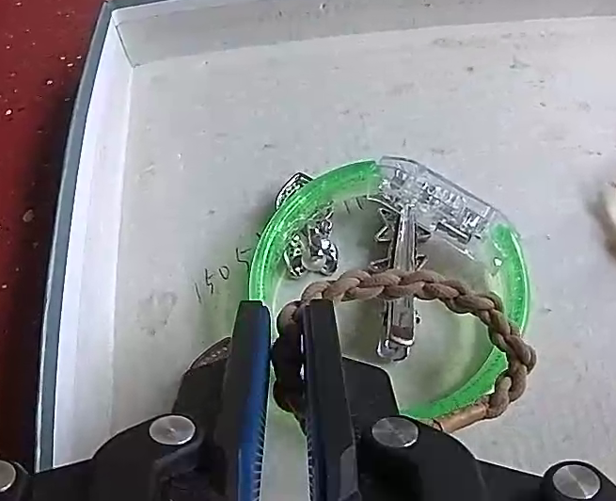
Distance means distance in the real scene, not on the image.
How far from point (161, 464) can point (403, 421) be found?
0.120 ft

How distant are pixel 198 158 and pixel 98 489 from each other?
5.58 inches

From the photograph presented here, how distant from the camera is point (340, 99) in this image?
208mm

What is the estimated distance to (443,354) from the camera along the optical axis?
0.511ft

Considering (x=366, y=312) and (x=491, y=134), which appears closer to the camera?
(x=366, y=312)

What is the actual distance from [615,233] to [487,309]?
0.068 meters

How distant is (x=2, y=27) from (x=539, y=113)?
263 millimetres

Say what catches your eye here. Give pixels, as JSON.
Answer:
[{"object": "tan braided rope bracelet", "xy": [481, 306]}]

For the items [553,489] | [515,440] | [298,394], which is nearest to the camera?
[553,489]

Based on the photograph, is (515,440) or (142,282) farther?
(142,282)

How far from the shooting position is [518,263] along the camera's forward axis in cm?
14.8

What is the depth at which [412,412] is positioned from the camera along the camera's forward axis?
0.142 m

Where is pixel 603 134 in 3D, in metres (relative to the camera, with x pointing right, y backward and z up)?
(0.111, -0.194, 0.040)

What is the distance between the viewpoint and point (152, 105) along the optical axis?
21.2 centimetres

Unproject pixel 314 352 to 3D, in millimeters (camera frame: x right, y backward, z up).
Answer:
(1, -104, -18)

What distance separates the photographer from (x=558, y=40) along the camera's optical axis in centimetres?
22.3

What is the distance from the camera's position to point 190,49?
222 millimetres

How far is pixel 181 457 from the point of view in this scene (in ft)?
0.261
